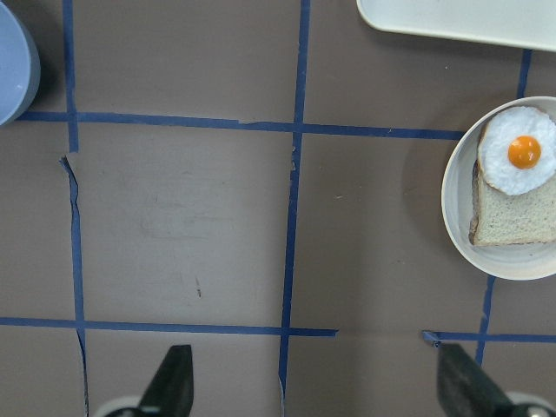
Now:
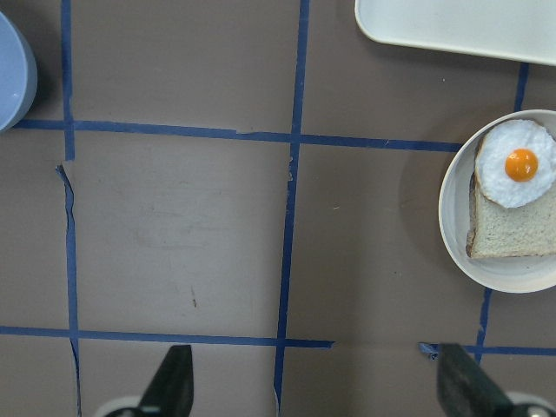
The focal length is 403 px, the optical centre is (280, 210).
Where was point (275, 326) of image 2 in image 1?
[280, 315]
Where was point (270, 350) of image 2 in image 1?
[275, 339]
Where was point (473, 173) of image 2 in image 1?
[476, 160]
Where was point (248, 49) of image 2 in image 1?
[250, 39]
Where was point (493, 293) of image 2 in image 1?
[496, 280]
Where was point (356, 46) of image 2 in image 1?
[358, 34]
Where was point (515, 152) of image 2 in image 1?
[518, 139]
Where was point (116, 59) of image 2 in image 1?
[118, 50]
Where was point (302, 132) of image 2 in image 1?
[305, 121]
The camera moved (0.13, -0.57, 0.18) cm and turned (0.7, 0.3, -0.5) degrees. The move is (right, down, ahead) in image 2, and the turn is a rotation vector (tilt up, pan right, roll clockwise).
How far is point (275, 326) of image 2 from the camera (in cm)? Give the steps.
Same point in image 1: (280, 315)
Lens distortion: small
With the camera's turn undone = (280, 315) rotated by (-0.7, -0.3, 0.5) degrees = (277, 320)
Disparity in y = 320 - 326 = -6 px, too small to triangulate
Depth: about 47.3 cm
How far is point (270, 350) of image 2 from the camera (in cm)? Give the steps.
Same point in image 1: (275, 339)
Lens distortion: small
With the camera's turn undone = (275, 339) rotated by (-0.7, -0.3, 0.5) degrees = (272, 344)
Disparity in y = 344 - 350 = -6 px, too small to triangulate
Depth: about 47.8 cm
